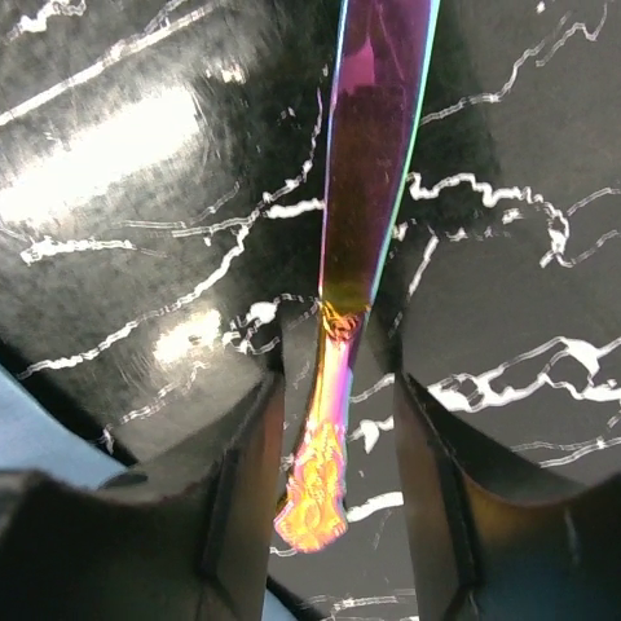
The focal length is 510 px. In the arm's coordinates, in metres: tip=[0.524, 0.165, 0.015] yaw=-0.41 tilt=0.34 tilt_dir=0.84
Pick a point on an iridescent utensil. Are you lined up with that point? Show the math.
Iridescent utensil: pixel (384, 39)
Spot straight below the gripper: (336, 381)
Offset right in the image ≈ 0.010 m
Offset up in the image ≈ 0.089 m
Image right, in the arm's axes = (cos(yaw), sin(yaw)) = (cos(-0.41), sin(-0.41)) = (0.917, -0.399)
Image up, in the arm's axes = (-sin(yaw), cos(yaw)) = (0.399, 0.917)
Move = offset right × image right + offset up × image up = 0.010 × (0.917, -0.399) + 0.089 × (0.399, 0.917) = (0.045, 0.078) m
New position = tip + move = (0.524, 0.165) + (0.045, 0.078) = (0.569, 0.243) m
Length of the move = √(0.045² + 0.078²) = 0.090 m
Lined up (within 0.02 m)? 0.090 ≥ 0.02, so no
